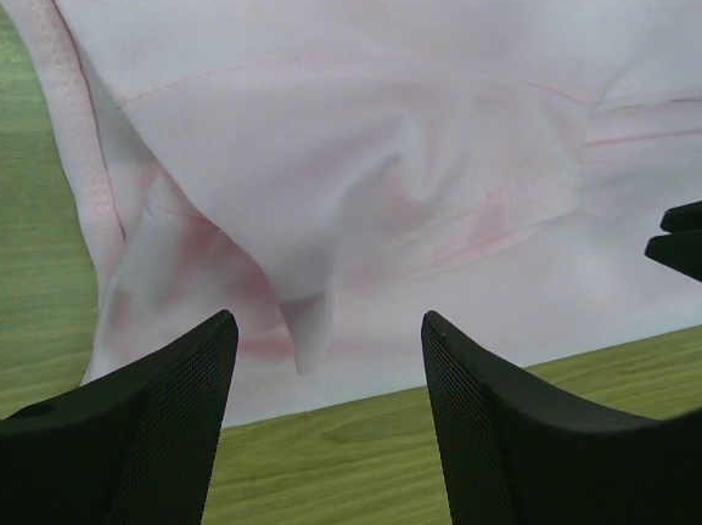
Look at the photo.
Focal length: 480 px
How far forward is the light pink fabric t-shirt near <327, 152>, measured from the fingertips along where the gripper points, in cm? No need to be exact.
around 7cm
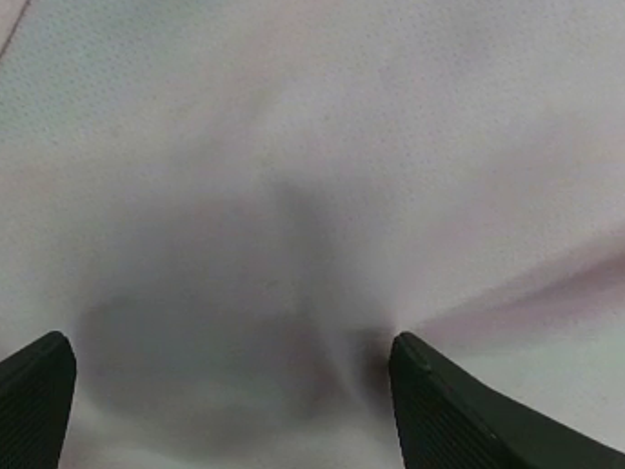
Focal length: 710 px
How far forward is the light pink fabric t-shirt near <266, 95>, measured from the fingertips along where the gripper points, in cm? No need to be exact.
around 3cm
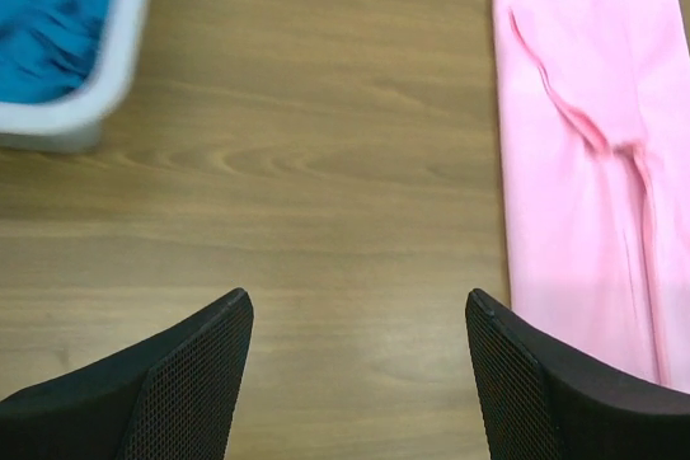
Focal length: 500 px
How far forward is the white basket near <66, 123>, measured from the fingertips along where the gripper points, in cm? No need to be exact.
around 10cm
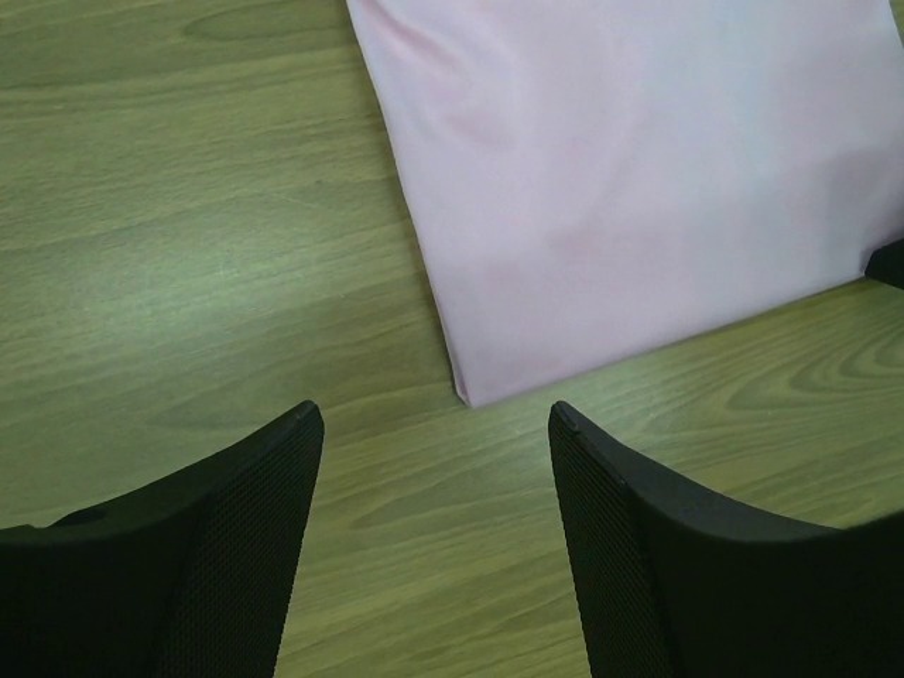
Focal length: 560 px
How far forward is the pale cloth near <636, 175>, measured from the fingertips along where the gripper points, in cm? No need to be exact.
around 12cm
